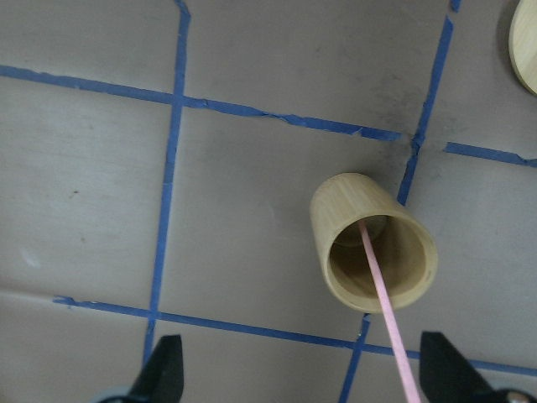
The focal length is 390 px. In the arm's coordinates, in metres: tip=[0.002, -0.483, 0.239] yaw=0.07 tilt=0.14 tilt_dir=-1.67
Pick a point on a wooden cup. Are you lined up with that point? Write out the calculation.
Wooden cup: pixel (349, 197)
Where the gripper would land: (288, 203)
Offset right in the picture ≈ 0.048 m
Offset up in the picture ≈ 0.026 m
Picture right, in the arm's axes = (cos(yaw), sin(yaw)) = (cos(0.07), sin(0.07)) = (0.998, 0.070)
Picture up, in the arm's axes = (-sin(yaw), cos(yaw)) = (-0.070, 0.998)
Move = offset right * picture right + offset up * picture up = 0.048 * (0.998, 0.070) + 0.026 * (-0.070, 0.998) = (0.046, 0.029) m
Goal = tip + move = (0.002, -0.483) + (0.046, 0.029) = (0.048, -0.454) m
Distance to move = sqrt(0.046^2 + 0.029^2) = 0.054 m
Lined up (within 0.02 m)? 0.054 >= 0.02, so no
